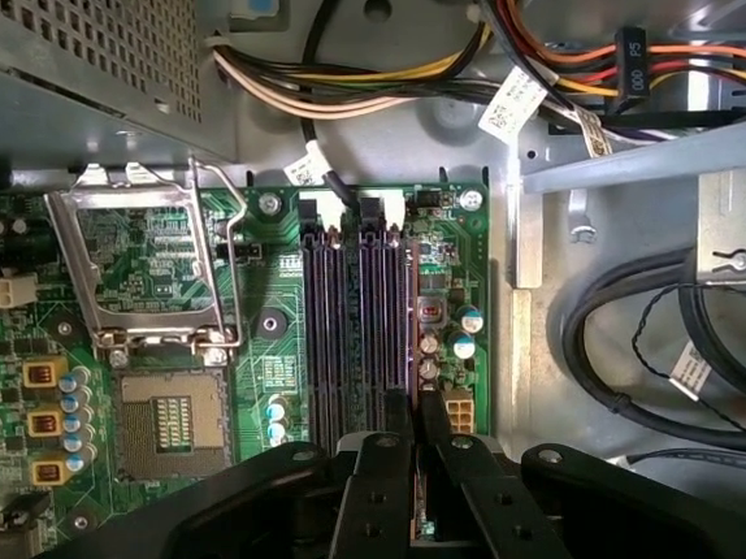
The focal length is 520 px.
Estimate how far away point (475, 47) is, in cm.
16.9
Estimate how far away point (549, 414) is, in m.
0.21
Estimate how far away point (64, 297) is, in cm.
18.5
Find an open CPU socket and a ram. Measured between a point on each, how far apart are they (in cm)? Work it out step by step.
Open CPU socket: pixel (170, 423), depth ≈ 19.0 cm
Ram: pixel (413, 324), depth ≈ 18.0 cm
Offset in the image plane ≈ 9.8 cm
Depth offset = 19.0 - 18.0 = 1.0 cm
Total distance = √(offset in the image plane² + depth offset²) = √(9.8² + 1.0²) = 9.9 cm
